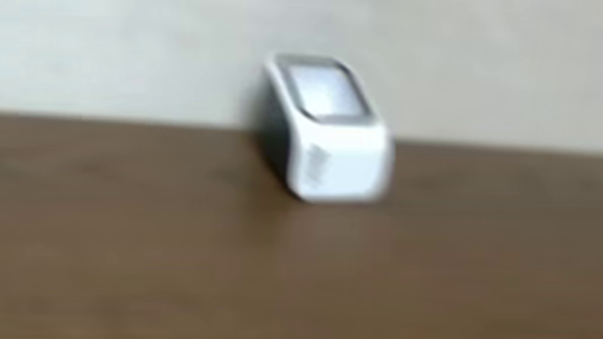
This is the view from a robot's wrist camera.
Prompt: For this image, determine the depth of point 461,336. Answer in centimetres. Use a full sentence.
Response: The distance from the camera to point 461,336 is 41.1 centimetres.

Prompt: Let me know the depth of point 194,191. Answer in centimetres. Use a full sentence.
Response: Point 194,191 appears at a camera distance of 50.6 centimetres.

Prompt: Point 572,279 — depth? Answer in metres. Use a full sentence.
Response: The camera sees point 572,279 at a depth of 0.508 metres.

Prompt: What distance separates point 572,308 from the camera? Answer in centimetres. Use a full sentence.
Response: Point 572,308 sits 46.9 centimetres from the camera.

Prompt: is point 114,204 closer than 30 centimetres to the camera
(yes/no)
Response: no

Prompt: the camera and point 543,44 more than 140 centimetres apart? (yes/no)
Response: no

